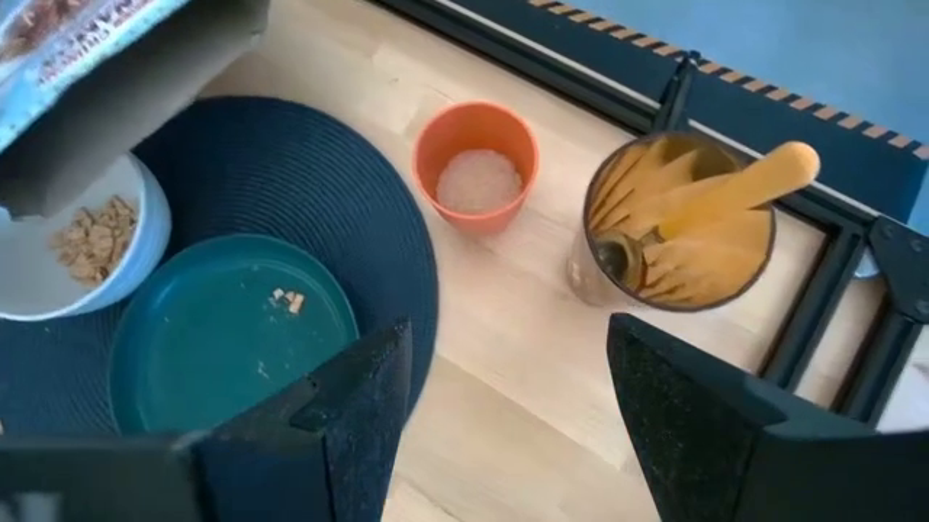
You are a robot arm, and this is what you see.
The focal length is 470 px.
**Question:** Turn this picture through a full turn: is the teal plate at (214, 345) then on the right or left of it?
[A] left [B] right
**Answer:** A

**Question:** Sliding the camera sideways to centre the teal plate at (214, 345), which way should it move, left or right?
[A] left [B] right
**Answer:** A

